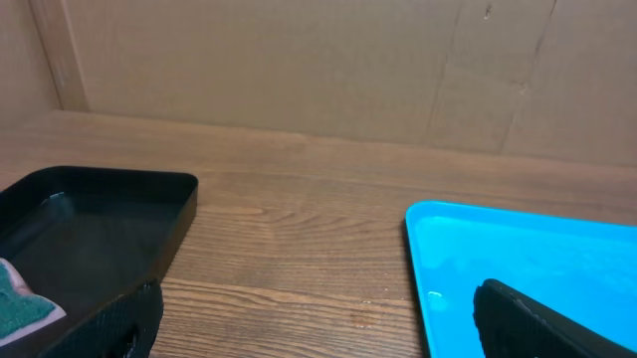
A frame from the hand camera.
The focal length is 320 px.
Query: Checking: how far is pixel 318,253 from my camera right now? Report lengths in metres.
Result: 0.347 m from the camera.
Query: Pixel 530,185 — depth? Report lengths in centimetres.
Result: Roughly 51.3 cm.
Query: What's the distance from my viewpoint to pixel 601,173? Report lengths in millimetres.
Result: Somewhere near 567 mm.
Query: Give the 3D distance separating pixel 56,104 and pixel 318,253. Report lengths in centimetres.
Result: That's roughly 66.4 cm.
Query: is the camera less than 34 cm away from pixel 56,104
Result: No.
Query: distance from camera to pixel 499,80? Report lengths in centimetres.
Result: Estimated at 55.6 cm.
